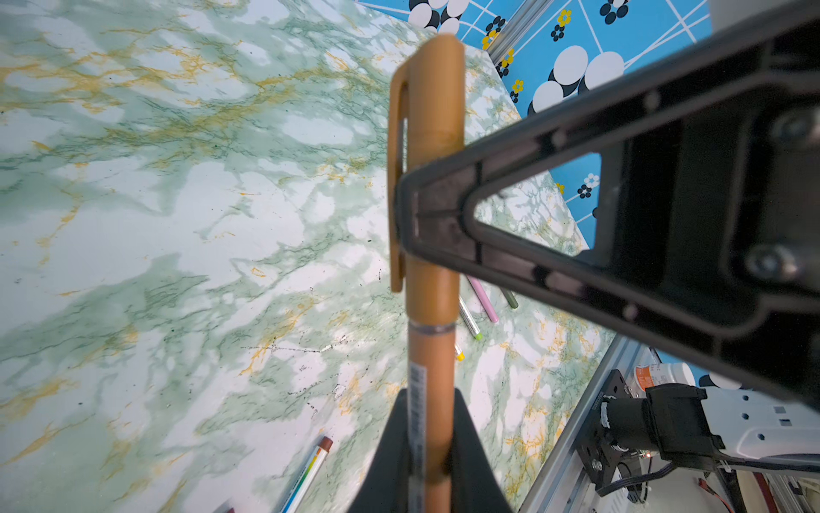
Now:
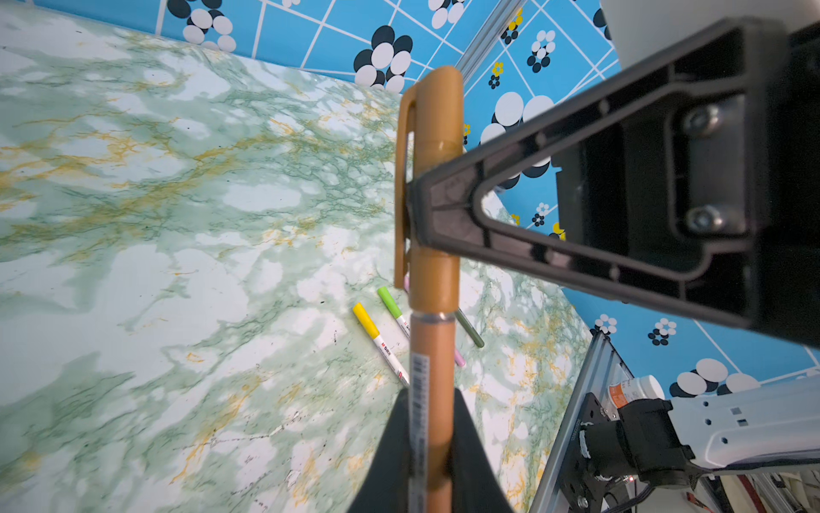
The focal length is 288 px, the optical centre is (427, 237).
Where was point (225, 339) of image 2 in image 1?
[284, 260]
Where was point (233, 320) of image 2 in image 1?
[291, 244]
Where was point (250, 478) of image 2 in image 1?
[304, 384]
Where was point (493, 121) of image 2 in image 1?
[550, 78]
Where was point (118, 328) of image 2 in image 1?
[195, 235]
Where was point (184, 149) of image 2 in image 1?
[247, 74]
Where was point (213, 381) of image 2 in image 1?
[273, 295]
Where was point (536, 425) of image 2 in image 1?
[559, 389]
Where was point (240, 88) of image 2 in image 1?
[298, 16]
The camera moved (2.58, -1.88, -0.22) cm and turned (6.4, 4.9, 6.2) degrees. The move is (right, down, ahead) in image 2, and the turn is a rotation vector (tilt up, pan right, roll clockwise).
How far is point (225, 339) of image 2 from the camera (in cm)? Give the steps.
Match in image 1: (284, 260)
Lens distortion: small
With the camera's turn undone = (284, 260) rotated by (-6.4, -4.9, -6.2) degrees = (254, 313)
Disparity in x = 254 - 225 = 29 px
Pixels from centre = 254 - 427 = -173 px
Depth = (focal length · move right - pixels from centre · move ahead) / disparity = (288 · 2.58 - (-173) · (-0.22)) / 29 = (743.04 - 38.06) / 29 = 704.98 / 29 = 24.3 cm
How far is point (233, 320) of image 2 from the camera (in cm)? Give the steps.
Match in image 1: (291, 244)
Lens distortion: small
With the camera's turn undone = (291, 244) rotated by (-6.4, -4.9, -6.2) degrees = (261, 294)
Disparity in x = 261 - 233 = 28 px
Pixels from centre = 261 - 427 = -166 px
Depth = (focal length · move right - pixels from centre · move ahead) / disparity = (288 · 2.58 - (-166) · (-0.22)) / 28 = (743.04 - 36.52) / 28 = 706.52 / 28 = 25.2 cm
